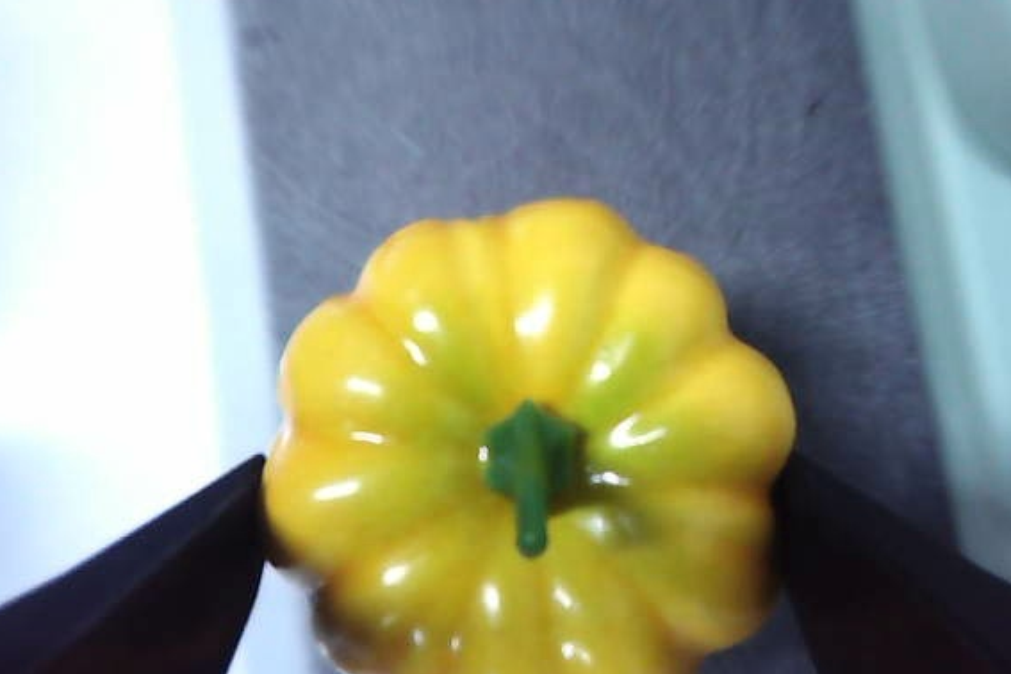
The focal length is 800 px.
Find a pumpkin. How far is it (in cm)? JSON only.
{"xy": [532, 378], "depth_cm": 10.9}
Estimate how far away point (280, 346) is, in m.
0.208
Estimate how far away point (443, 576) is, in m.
0.104
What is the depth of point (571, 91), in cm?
20.6
